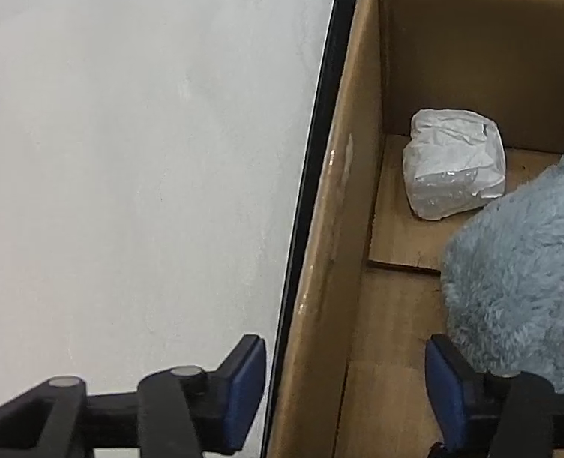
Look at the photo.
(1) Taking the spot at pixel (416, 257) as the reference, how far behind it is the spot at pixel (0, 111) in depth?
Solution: 12.6 cm
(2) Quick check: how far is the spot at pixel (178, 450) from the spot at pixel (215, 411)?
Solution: 2.3 cm
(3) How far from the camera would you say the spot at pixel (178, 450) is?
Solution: 7.5 cm
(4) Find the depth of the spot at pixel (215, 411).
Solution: 9.8 cm
